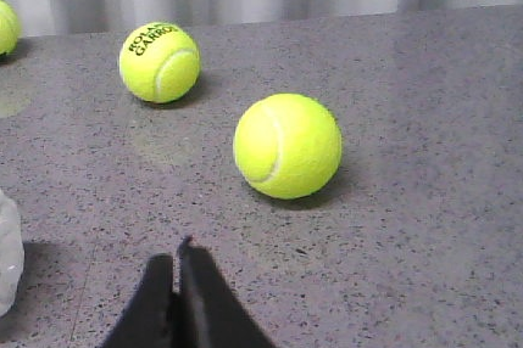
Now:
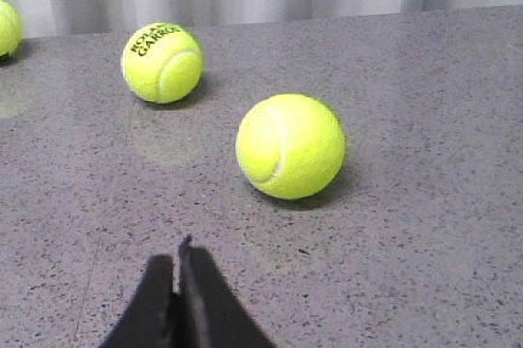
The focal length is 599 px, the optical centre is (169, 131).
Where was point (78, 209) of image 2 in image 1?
[75, 209]
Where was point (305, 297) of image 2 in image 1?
[302, 297]
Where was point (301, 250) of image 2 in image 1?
[299, 249]
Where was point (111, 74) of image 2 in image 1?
[109, 74]
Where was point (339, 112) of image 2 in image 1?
[337, 112]
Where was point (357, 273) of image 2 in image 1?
[355, 272]
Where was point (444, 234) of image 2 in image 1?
[441, 233]
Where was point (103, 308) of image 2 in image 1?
[99, 308]
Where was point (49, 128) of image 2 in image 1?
[46, 128]
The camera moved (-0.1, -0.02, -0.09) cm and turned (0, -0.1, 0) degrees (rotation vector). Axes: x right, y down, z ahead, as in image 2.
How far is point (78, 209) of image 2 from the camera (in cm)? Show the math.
Same point in image 1: (75, 209)
Lens distortion: small
Corrected for the turn = (75, 209) rotated by (0, 0.1, 0) degrees = (76, 209)
Shift in x = 76 - 78 = -2 px, too small to triangulate
Estimated depth ≈ 39.9 cm
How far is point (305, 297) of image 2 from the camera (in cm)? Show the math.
Same point in image 1: (302, 297)
Lens distortion: small
Corrected for the turn = (302, 297) rotated by (0, 0.1, 0) degrees = (303, 297)
Shift in x = 303 - 305 = -2 px, too small to triangulate
Estimated depth ≈ 31.9 cm
